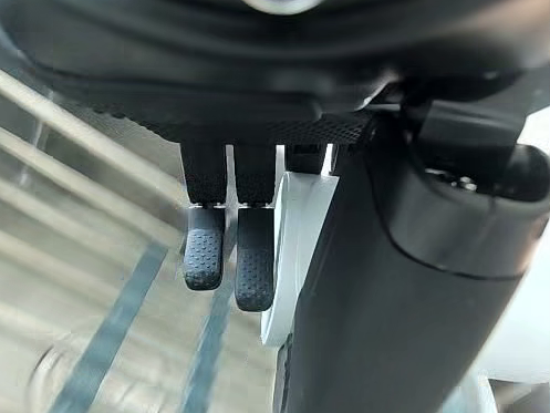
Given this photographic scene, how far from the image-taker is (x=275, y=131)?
77mm

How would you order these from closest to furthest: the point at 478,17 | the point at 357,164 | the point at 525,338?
the point at 478,17
the point at 357,164
the point at 525,338

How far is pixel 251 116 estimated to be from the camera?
0.061m

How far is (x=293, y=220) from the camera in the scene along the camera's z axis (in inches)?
4.73

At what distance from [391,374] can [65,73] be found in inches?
3.23

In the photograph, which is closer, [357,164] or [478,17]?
[478,17]

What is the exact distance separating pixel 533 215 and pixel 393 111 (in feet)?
0.091

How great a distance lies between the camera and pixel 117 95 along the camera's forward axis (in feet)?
0.186

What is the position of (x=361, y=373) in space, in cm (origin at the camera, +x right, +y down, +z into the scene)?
(1.9, 3.6, 7.3)

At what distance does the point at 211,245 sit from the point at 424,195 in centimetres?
9.9

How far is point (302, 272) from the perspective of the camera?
0.368ft

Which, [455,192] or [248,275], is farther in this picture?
[248,275]

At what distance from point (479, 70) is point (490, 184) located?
20 mm

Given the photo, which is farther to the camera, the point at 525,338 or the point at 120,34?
the point at 525,338

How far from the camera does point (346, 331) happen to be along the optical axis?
69 millimetres

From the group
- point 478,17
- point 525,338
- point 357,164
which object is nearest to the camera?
point 478,17

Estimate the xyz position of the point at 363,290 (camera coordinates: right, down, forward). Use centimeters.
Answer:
(1.7, 1.6, 6.4)

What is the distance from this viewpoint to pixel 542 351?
0.113 m

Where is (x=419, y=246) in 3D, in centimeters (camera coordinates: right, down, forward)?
(2.5, 0.7, 5.6)

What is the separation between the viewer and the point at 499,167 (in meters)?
0.057

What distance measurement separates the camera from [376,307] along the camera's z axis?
2.51 inches

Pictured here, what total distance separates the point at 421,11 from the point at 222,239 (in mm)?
111

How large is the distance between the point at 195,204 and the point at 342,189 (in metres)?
0.091
